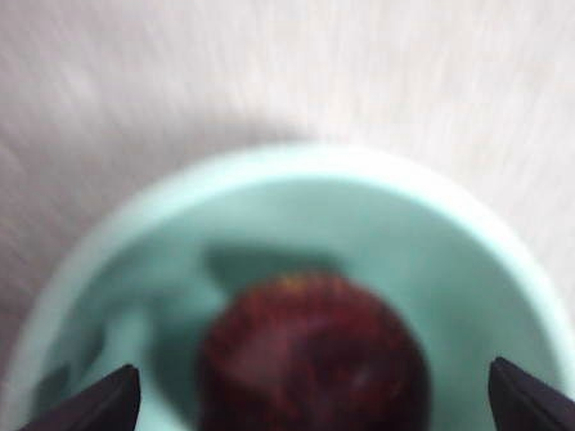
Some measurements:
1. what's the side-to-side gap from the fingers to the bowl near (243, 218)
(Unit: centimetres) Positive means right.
-2.0
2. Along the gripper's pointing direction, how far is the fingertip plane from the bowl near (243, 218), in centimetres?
3.5
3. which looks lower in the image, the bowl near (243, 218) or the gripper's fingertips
the gripper's fingertips
